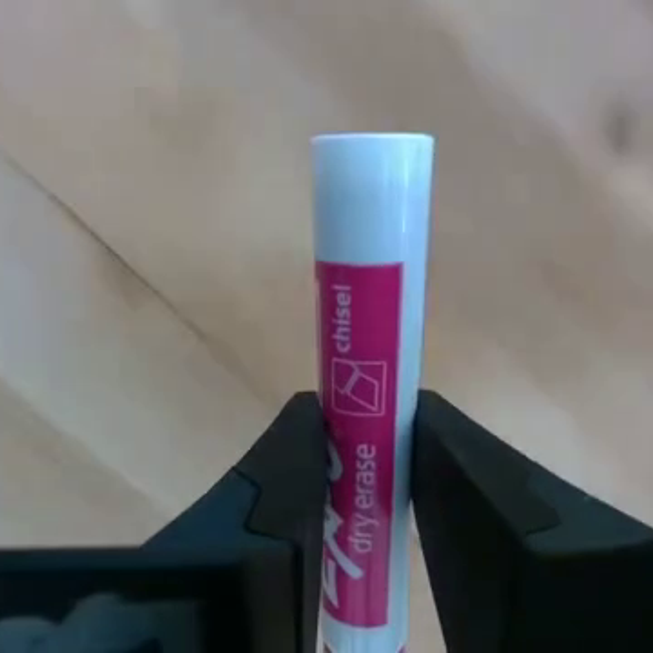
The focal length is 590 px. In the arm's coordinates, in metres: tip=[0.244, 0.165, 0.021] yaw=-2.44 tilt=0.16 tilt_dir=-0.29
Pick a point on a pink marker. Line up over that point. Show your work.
Pink marker: at (367, 363)
Spot straight below the gripper: (377, 421)
Offset right in the image: about -0.002 m
Offset up in the image: about 0.016 m
Image right, in the arm's axes = (cos(yaw), sin(yaw)) = (cos(-2.44), sin(-2.44)) = (-0.764, -0.645)
Image up, in the arm's axes = (-sin(yaw), cos(yaw)) = (0.645, -0.764)
Move = offset right * image right + offset up * image up = -0.002 * (-0.764, -0.645) + 0.016 * (0.645, -0.764) = (0.012, -0.011) m
Goal = tip + move = (0.244, 0.165) + (0.012, -0.011) = (0.256, 0.154) m
Length of the move = sqrt(0.012^2 + (-0.011)^2) = 0.016 m
Lined up already (within 0.02 m)? 0.016 < 0.02, so yes
